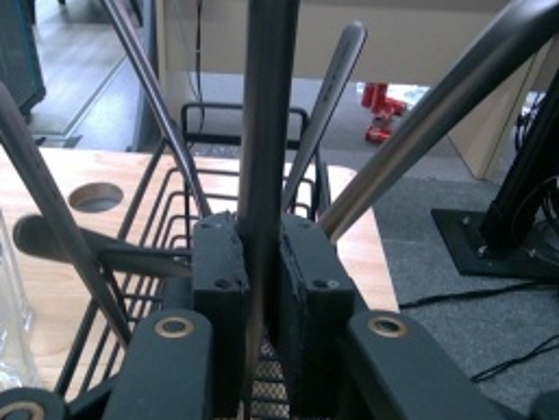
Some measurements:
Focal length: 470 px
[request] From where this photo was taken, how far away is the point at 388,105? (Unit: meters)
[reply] around 2.241 m
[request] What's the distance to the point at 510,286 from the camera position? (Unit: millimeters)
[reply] around 1360 mm
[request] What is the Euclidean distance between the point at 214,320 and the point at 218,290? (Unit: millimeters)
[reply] around 5 mm
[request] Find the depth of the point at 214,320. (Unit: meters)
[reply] around 0.077 m
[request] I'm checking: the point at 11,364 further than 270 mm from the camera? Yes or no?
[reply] no
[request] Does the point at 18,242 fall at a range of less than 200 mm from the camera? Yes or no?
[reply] yes
